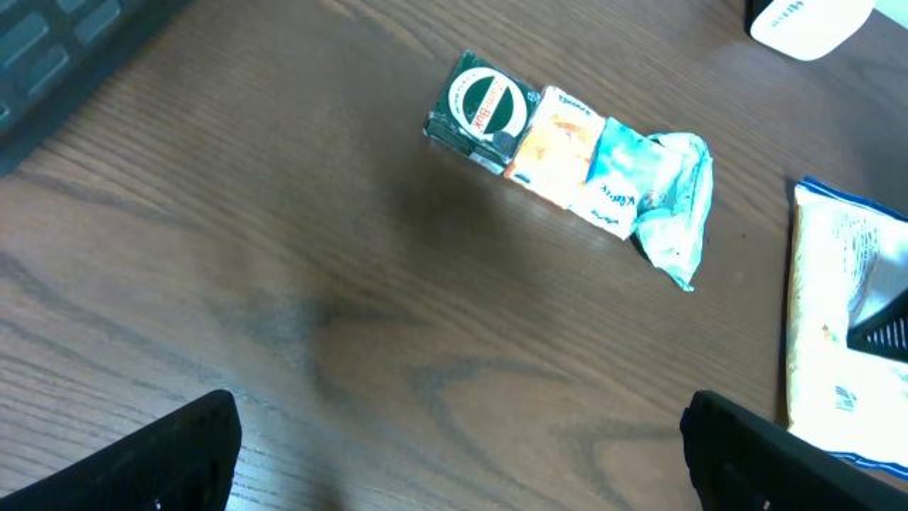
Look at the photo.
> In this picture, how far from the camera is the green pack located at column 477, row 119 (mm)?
304 millimeters
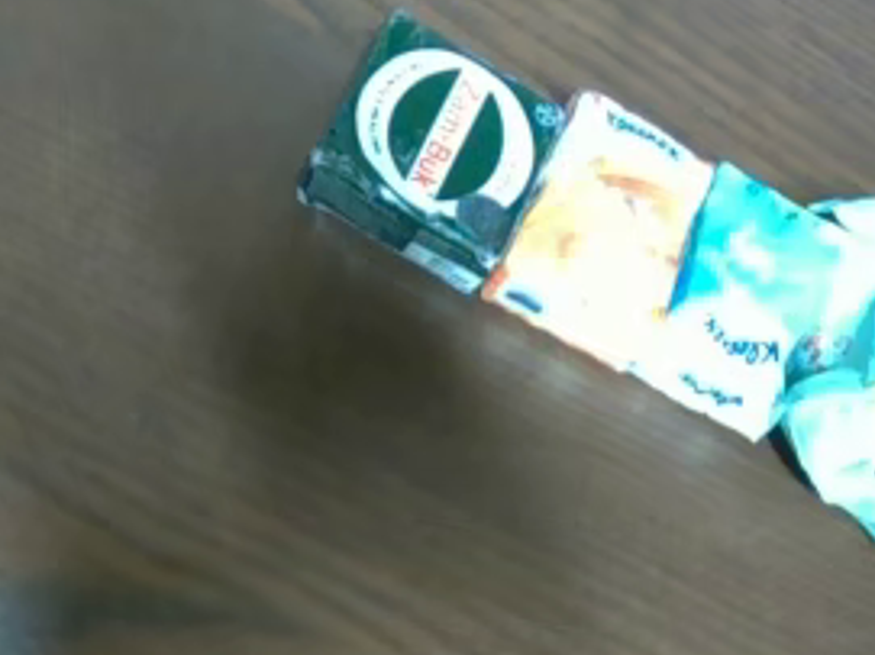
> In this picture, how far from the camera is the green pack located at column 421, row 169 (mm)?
304 millimeters
